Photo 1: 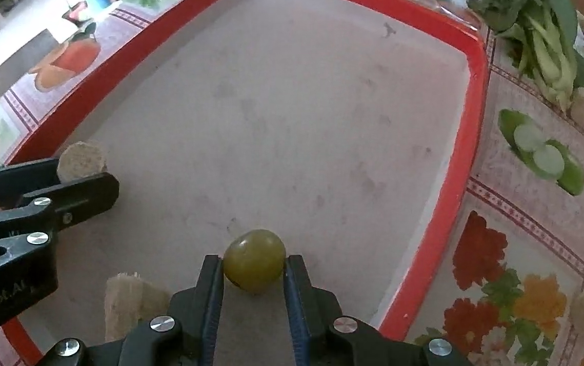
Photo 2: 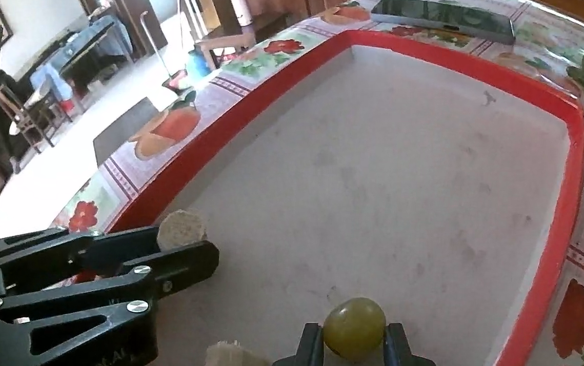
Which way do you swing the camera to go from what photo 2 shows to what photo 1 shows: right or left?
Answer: Right
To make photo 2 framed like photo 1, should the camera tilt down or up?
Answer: Down
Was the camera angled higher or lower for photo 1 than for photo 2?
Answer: Lower
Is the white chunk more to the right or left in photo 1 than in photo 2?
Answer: Left
